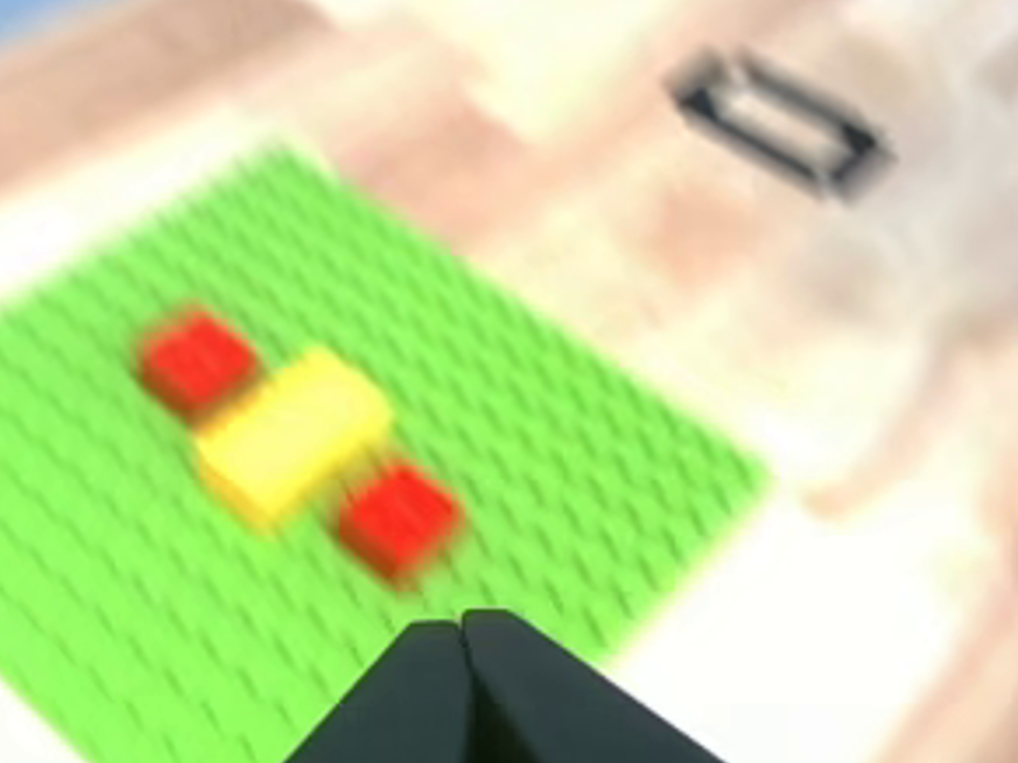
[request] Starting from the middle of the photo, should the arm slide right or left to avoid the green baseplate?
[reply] right
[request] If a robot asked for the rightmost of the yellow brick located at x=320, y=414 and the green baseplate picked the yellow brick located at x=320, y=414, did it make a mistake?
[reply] no
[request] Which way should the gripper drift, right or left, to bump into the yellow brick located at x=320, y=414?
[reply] left
